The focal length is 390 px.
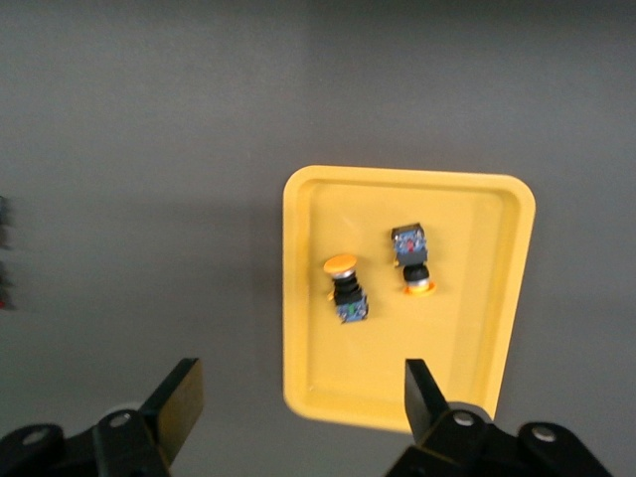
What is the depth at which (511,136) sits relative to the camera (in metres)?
0.40

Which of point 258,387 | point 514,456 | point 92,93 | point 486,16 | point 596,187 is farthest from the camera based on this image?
point 258,387

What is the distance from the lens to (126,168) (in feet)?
1.60

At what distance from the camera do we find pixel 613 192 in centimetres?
40.2

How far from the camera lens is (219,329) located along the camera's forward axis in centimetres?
53.1

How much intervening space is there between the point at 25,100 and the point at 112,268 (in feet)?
0.78

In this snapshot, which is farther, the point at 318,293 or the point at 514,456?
the point at 318,293

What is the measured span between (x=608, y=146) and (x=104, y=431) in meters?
0.48

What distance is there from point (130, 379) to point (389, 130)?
1.703 ft

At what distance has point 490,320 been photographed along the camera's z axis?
45.5cm

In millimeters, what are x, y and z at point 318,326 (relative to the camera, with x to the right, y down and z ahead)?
(-3, 113, 501)

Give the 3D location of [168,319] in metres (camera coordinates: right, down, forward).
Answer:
(-0.215, 0.112, 0.540)

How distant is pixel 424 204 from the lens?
1.428 ft

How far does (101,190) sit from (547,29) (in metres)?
0.54

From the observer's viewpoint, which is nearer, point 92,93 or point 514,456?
point 514,456

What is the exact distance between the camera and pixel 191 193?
481 mm

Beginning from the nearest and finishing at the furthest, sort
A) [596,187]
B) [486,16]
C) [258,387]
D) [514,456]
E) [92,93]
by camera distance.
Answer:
[514,456], [486,16], [596,187], [92,93], [258,387]

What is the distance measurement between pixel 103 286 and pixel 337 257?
34.3 centimetres

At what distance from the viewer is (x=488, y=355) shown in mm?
458

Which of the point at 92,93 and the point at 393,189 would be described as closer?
the point at 393,189

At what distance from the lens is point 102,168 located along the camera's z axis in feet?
1.61

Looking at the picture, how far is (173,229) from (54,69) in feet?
0.79

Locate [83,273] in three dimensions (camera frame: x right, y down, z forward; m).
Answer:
(-0.337, 0.048, 0.543)
